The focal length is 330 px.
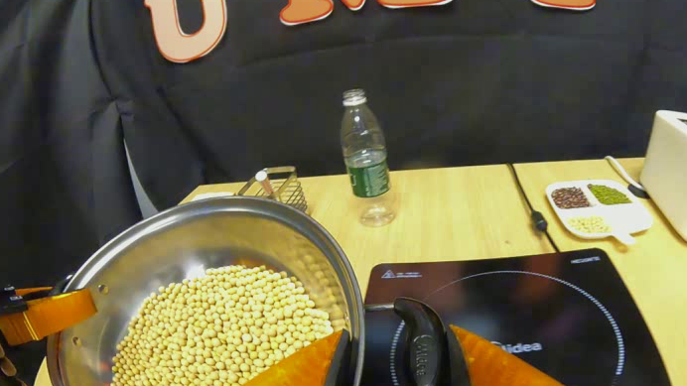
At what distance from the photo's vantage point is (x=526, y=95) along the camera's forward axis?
22.31 inches

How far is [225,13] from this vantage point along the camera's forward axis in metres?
0.60

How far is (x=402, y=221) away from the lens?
50.6 centimetres

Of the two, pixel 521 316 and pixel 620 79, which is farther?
pixel 620 79

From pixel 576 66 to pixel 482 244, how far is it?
19.39 inches

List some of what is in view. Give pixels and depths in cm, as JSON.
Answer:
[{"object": "bottle", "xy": [366, 155], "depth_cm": 45.6}, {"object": "dish", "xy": [597, 208], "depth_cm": 37.3}, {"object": "cooktop", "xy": [547, 304], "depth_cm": 23.3}]

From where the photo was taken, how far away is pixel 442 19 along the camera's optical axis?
0.53 metres

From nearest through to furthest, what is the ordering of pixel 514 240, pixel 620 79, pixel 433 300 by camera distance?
pixel 433 300
pixel 514 240
pixel 620 79

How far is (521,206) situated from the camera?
0.46 meters

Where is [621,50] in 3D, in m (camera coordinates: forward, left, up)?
(0.423, -0.587, 0.364)

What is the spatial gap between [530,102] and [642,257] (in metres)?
0.44

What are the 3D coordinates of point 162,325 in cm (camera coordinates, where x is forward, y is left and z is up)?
(22.1, 16.2, -12.7)

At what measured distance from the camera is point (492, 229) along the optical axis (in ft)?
1.42

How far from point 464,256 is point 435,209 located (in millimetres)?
135

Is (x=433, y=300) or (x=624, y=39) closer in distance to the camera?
(x=433, y=300)

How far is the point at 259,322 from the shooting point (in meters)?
0.21

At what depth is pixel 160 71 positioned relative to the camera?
73.6 cm

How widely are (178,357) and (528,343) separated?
0.923 feet
